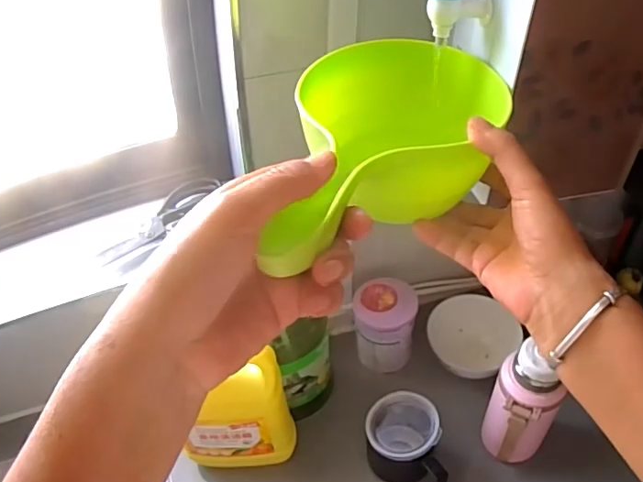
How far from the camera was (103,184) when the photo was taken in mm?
779

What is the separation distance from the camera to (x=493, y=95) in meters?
0.42

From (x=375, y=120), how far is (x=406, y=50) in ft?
0.21

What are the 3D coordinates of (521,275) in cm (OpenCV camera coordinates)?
(12.3, 2.1, 33.3)

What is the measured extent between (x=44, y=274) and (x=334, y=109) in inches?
18.28

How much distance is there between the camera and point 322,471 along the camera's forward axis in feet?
3.73

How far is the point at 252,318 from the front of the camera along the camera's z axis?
27.0 centimetres

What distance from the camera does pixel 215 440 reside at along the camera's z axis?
0.63 meters

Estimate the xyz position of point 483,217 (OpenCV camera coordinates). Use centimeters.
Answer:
(12.1, -1.9, 41.4)

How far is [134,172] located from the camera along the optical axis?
0.77 meters

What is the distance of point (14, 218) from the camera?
0.79m

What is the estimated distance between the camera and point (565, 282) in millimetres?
302

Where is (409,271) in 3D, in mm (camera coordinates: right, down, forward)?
(135, 46, 858)

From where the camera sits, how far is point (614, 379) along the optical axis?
283 mm
